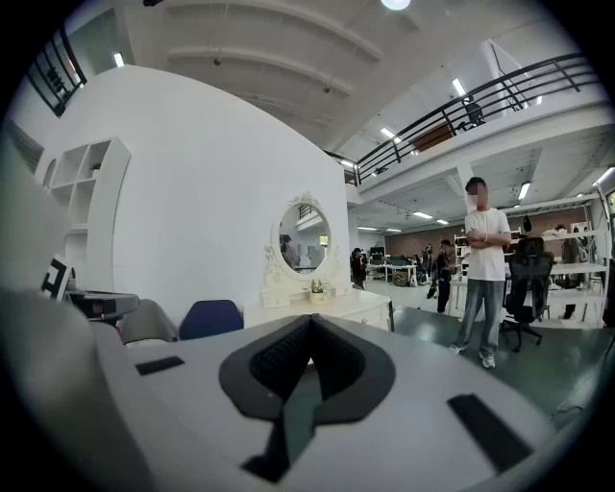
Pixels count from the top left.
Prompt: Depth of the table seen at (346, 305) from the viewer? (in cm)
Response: 89.6 centimetres or so.

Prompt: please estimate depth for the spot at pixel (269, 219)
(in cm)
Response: Roughly 102.8 centimetres from the viewpoint.

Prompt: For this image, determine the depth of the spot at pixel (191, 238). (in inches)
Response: Somewhere near 31.0 inches.

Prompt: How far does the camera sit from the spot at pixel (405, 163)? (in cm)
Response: 223.7 centimetres, roughly.

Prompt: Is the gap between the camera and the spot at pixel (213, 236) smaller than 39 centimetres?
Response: No.

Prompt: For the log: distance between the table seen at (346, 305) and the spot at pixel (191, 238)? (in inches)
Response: Around 43.2 inches.

